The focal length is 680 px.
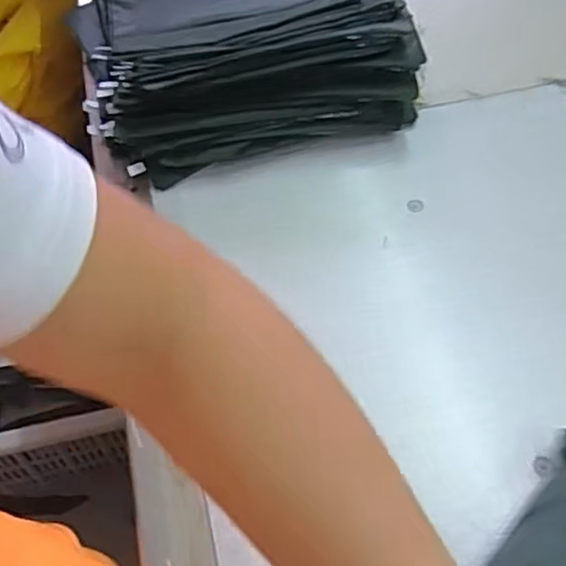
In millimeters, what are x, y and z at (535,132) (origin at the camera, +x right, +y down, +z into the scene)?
(243, -148, 680)

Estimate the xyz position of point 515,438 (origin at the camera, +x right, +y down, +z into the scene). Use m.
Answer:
(0.164, 0.109, 0.520)

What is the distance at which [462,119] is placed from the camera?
2.285ft

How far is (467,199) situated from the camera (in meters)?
0.643

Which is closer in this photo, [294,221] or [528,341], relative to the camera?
[528,341]

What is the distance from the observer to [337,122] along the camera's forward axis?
2.152ft

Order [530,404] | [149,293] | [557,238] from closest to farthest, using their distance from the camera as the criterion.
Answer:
[149,293] → [530,404] → [557,238]

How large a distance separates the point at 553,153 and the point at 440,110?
0.116 meters

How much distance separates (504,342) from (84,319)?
0.403 metres

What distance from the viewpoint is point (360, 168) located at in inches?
26.10

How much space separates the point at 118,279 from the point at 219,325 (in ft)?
0.135

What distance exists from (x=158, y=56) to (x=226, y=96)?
80mm

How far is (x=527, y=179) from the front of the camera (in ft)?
2.145

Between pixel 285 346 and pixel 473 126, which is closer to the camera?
pixel 285 346

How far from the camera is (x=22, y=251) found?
0.209 metres

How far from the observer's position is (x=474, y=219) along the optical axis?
634mm

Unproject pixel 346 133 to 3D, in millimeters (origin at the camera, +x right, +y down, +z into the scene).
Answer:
(61, -147, 662)

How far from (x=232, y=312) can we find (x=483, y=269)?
0.403 meters

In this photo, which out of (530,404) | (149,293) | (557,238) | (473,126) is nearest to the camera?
(149,293)

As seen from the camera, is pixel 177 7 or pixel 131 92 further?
pixel 177 7

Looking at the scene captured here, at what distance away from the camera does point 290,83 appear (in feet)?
2.084

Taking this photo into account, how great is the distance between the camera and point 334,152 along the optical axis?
66.6 cm

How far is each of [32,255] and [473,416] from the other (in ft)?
1.322
